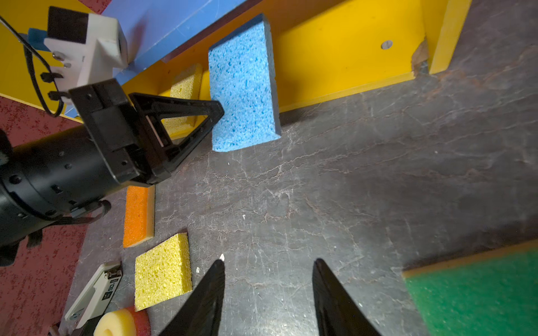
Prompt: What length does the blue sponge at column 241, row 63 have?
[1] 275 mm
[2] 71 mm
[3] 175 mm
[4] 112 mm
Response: 4

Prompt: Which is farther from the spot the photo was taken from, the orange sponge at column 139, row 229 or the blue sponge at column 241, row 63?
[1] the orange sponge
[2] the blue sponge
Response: 1

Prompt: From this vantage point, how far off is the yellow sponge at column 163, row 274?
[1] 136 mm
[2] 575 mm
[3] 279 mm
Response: 3

